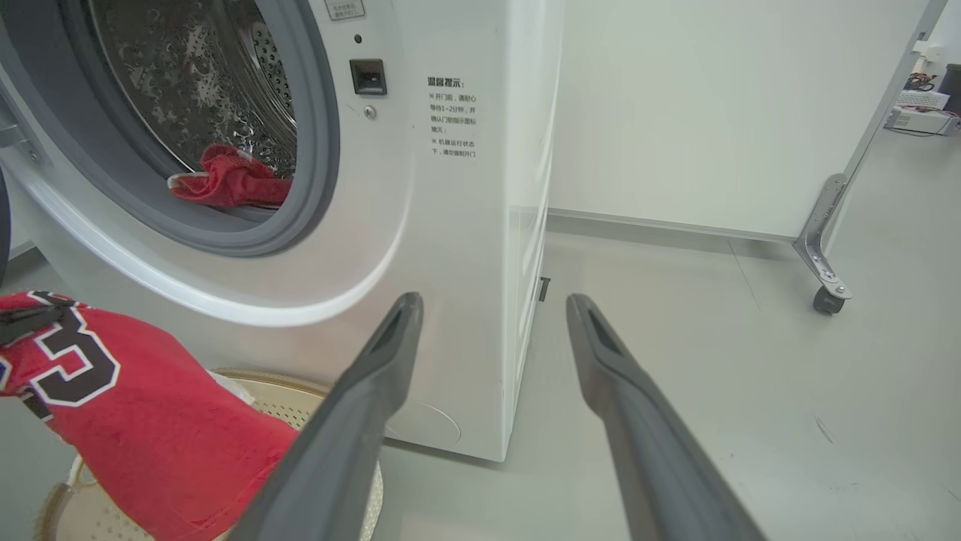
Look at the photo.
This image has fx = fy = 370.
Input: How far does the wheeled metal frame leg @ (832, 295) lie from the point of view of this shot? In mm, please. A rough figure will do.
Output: about 681 millimetres
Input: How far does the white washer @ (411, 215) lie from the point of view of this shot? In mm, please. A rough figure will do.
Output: about 259 millimetres
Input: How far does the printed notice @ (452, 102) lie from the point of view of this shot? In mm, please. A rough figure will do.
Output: about 208 millimetres
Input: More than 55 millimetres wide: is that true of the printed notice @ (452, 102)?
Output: no
